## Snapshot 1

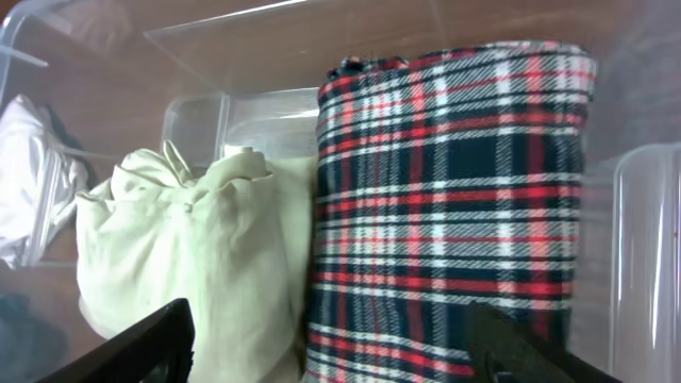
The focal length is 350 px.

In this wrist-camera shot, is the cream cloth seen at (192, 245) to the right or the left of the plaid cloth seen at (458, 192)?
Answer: Left
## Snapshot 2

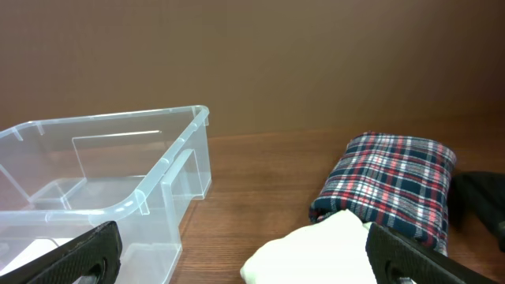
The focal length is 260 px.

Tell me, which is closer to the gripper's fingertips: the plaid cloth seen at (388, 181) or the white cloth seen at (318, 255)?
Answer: The white cloth
